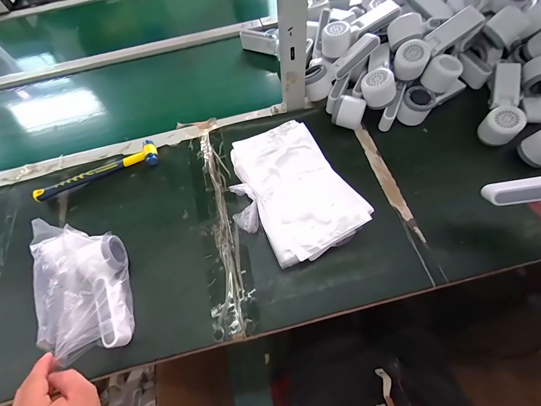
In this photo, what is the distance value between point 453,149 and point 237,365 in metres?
0.992

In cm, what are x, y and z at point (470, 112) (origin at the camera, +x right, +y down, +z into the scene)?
(39.0, -17.6, 52.5)

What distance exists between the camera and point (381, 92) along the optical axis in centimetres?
49.2

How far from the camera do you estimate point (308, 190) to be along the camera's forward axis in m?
0.443

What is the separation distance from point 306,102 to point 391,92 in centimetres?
17.2

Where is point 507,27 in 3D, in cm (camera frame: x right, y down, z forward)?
(46.9, -34.7, 53.2)

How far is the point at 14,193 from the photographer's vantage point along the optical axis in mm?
557

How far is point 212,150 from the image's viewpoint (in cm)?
54.9

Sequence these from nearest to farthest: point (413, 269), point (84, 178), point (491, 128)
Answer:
point (413, 269), point (491, 128), point (84, 178)

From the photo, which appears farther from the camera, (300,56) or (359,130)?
(359,130)

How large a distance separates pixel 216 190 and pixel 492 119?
1.721 ft

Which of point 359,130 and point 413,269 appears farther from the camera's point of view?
point 359,130

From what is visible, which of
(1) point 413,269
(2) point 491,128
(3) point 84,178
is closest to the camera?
(1) point 413,269

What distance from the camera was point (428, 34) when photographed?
1.685 feet

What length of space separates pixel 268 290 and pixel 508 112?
52.9 centimetres

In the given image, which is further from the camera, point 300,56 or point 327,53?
point 327,53

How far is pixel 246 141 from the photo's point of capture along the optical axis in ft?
1.602

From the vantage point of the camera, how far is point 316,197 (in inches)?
17.28

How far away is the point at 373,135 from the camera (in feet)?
1.814

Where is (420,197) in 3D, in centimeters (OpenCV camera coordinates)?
(26.9, -0.9, 48.2)

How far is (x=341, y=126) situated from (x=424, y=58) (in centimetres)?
18.8

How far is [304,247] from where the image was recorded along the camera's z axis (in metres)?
0.412

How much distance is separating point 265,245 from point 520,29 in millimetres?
643
